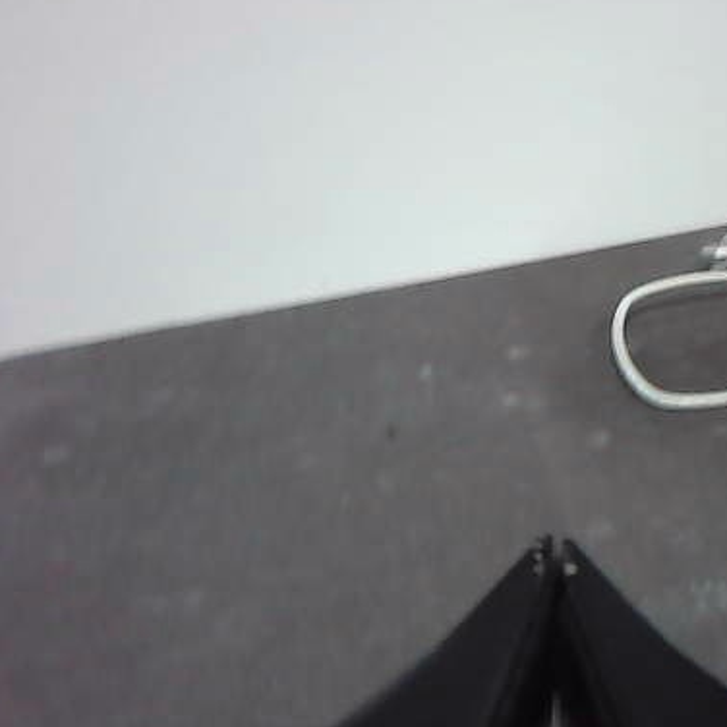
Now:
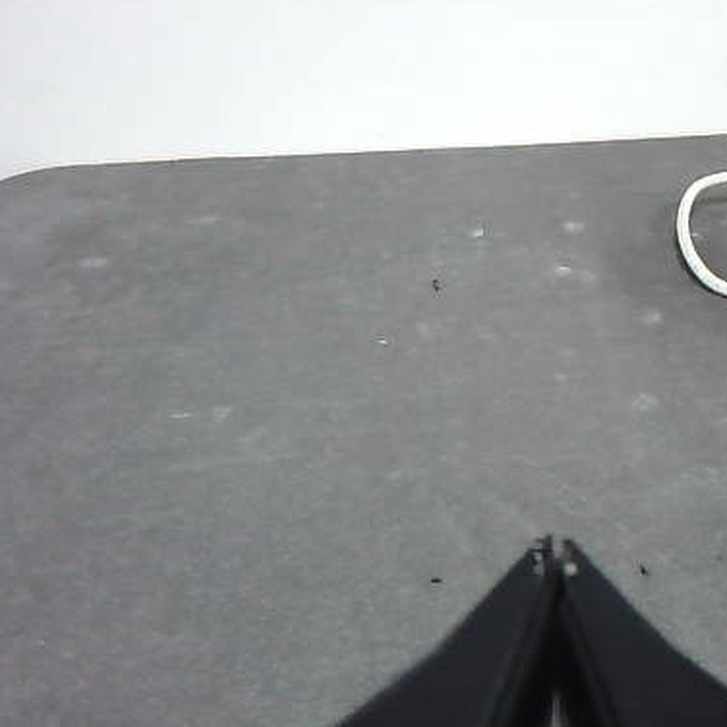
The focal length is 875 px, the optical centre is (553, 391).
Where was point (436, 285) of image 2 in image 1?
[391, 433]
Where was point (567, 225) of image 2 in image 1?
[511, 352]
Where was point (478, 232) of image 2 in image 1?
[427, 372]
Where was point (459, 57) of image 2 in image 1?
[389, 203]
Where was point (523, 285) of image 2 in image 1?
[474, 421]
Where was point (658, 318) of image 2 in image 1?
[605, 438]
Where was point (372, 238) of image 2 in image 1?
[325, 391]
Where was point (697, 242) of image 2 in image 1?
[634, 354]
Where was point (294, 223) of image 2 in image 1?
[248, 385]
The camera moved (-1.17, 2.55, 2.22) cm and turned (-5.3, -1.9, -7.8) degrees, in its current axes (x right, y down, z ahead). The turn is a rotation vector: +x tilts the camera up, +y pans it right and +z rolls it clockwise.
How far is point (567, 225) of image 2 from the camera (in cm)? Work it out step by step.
Match in image 1: (511, 352)
Lens distortion: small
Without the rotation = (511, 352) rotated by (5.3, 1.9, 7.8) degrees = (551, 267)
Shift in y = 267 - 225 = 42 px
Pixels from centre = 267 - 391 = -124 px
Depth = (focal length · move down - pixels from centre · move ahead) / shift = (875 · 2.55 - (-124) · 2.22) / 42 = (2231.25 - (-275.28)) / 42 = 2506.53 / 42 = 59.7 cm
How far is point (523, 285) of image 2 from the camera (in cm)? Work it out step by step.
Match in image 1: (474, 421)
Lens distortion: small
Without the rotation = (474, 421) rotated by (5.3, 1.9, 7.8) degrees = (505, 331)
Shift in y = 331 - 285 = 46 px
Pixels from centre = 331 - 391 = -60 px
Depth = (focal length · move down - pixels from centre · move ahead) / shift = (875 · 2.55 - (-60) · 2.22) / 46 = (2231.25 - (-133.2)) / 46 = 2364.45 / 46 = 51.4 cm
